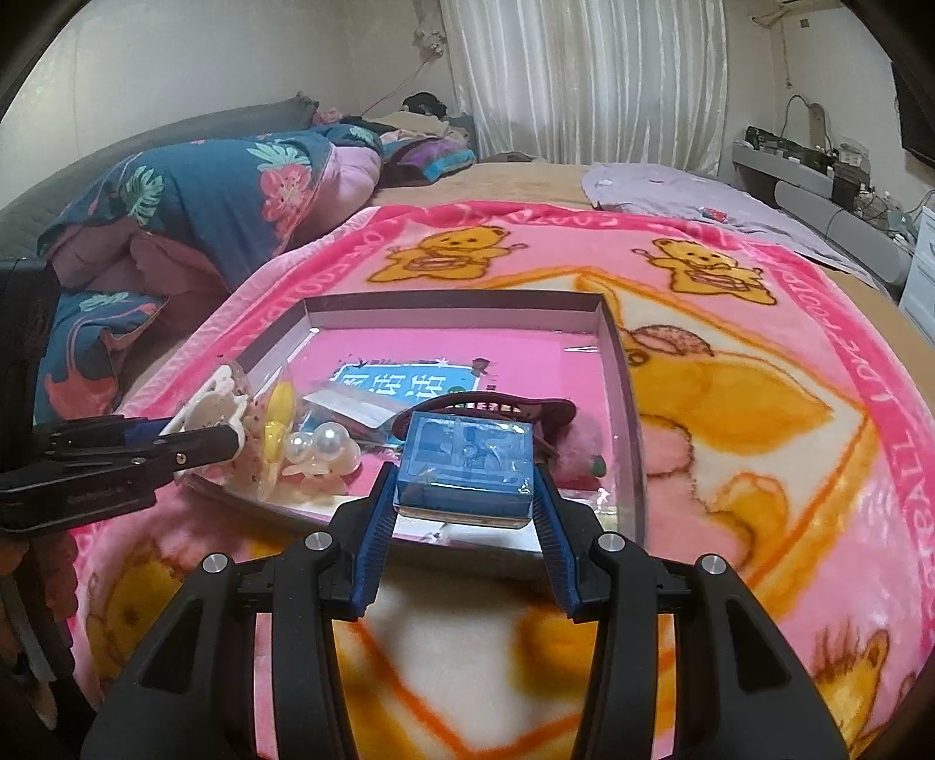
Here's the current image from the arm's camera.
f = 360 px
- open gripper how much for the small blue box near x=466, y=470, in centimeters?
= 4.0
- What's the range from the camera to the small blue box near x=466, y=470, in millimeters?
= 103
